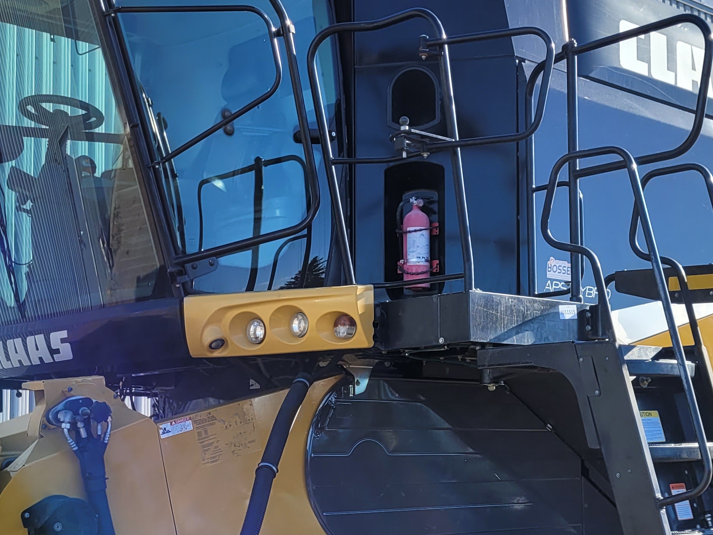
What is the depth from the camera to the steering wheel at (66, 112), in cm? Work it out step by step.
Edge pixels: (19, 109), (104, 115)
Real size across the line of sight ≈ 36.6 cm
Size in the image = sqrt((104 - 19)^2 + (115 - 109)^2) = 85 px
Focal length ≈ 1300 px
Distance = focal length * real size / size in the image = 1300 * 36.6 / 85 = 559.8 cm
